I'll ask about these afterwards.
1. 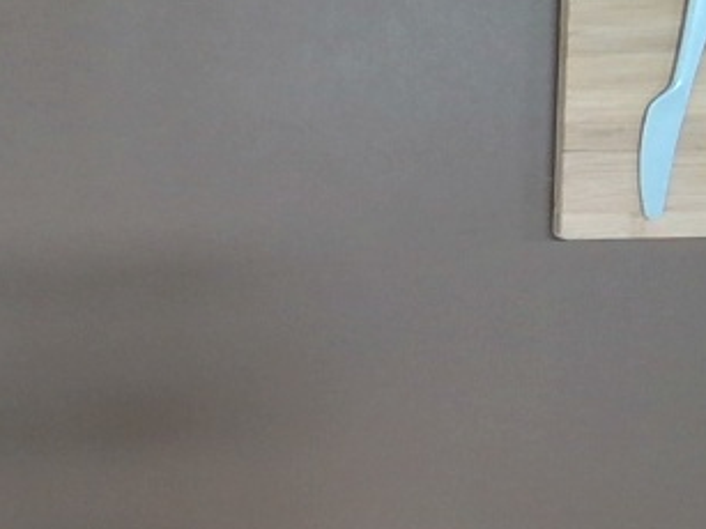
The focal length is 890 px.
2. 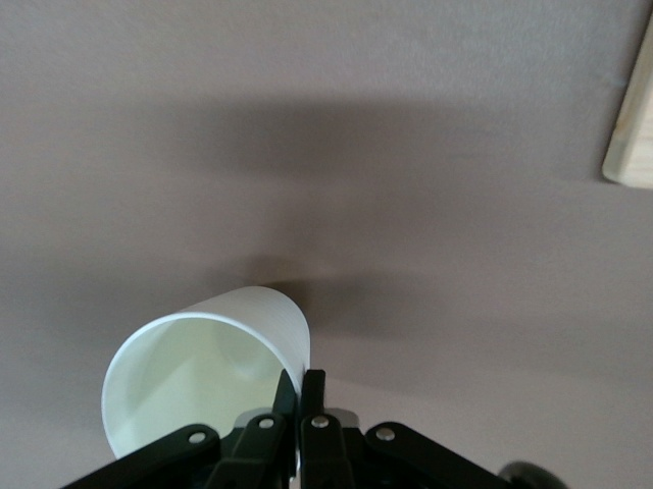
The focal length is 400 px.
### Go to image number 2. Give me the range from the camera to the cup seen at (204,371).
around 0.20 m

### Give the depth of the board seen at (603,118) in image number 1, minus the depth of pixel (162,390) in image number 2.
0.41 m

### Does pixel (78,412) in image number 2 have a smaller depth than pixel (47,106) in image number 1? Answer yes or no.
yes

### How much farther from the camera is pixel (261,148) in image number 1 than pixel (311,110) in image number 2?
0.40 m

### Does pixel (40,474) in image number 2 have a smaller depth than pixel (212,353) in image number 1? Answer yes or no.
yes

